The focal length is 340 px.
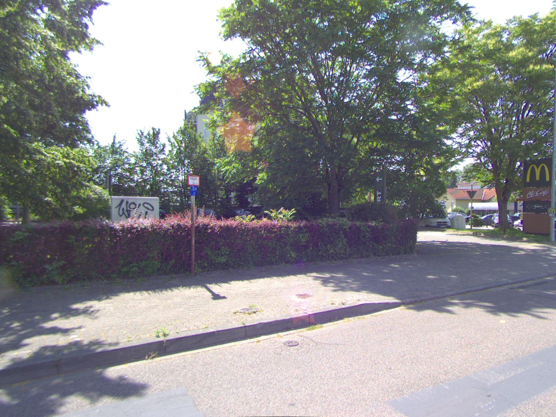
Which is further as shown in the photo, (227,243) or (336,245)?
(336,245)

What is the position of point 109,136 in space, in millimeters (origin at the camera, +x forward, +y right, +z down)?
(29096, -14196, -5814)

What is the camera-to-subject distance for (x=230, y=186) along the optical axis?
28.4m

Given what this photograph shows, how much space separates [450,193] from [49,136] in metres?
76.2

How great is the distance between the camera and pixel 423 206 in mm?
29120

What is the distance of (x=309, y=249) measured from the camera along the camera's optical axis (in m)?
9.13

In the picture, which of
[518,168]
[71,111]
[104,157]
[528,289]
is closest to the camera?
[528,289]

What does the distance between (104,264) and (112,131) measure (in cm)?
2655

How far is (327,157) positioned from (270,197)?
3572 mm

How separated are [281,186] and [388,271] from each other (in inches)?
307

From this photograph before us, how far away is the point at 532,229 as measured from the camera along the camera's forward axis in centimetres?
1993

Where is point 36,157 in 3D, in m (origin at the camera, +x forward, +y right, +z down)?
(8.00, -5.61, -1.14)

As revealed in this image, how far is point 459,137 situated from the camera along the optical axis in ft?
69.5

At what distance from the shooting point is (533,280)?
819 centimetres

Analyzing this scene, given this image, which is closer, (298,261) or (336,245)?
(298,261)

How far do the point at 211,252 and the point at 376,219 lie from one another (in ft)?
21.2

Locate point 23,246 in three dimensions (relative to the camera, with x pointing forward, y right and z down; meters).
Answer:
(5.78, -4.27, 0.61)

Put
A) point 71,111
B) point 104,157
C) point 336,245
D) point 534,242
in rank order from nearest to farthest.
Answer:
point 71,111, point 336,245, point 534,242, point 104,157

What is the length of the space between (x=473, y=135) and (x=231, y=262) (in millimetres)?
18220

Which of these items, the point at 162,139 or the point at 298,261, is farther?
the point at 162,139

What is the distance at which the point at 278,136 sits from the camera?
43.6 ft

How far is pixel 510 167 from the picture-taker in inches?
804

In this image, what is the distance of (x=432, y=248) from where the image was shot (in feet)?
41.7
